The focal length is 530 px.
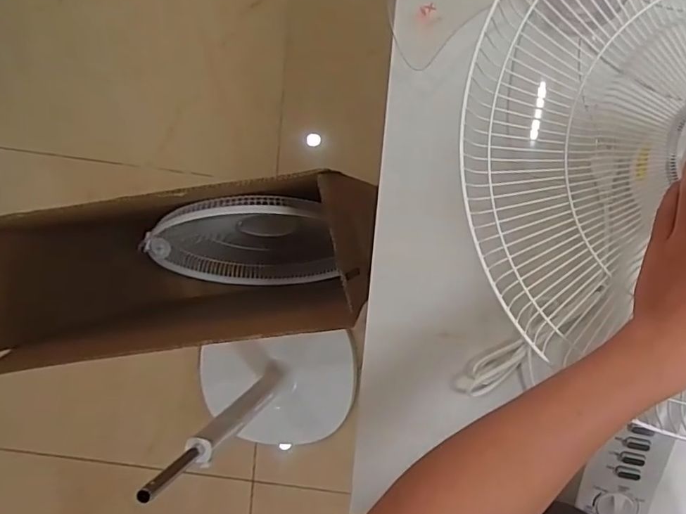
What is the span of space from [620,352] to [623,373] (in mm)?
15

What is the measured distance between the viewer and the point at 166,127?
143.4cm

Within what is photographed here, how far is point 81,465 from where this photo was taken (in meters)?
1.56

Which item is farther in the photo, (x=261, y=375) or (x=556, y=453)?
(x=261, y=375)

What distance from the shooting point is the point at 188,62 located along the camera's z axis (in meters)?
1.42

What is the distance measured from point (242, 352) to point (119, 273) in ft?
1.05

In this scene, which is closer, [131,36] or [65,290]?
[65,290]

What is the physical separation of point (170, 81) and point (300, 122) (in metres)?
0.32

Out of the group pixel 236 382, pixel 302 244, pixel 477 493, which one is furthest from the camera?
pixel 236 382

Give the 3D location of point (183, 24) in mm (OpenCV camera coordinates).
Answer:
(-353, -544, 1409)

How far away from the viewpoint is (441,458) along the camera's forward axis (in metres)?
0.34

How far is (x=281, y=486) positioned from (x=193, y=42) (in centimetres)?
115.7

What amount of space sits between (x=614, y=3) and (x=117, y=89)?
1226 mm

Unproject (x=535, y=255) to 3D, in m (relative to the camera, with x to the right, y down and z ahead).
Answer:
(0.157, -0.001, 0.408)

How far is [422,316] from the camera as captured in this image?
23.37 inches

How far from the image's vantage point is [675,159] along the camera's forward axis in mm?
387

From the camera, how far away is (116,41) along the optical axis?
1.42m

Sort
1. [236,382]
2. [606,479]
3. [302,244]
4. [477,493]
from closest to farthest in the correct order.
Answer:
[477,493]
[606,479]
[302,244]
[236,382]

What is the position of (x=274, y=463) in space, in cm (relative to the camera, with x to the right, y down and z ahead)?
(-17.2, 56.3, 146.7)

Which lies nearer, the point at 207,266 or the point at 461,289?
the point at 461,289

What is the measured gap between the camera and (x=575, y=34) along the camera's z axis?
49.2cm

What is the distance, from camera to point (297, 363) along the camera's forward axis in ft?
4.34

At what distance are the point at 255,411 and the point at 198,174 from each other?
0.61 m
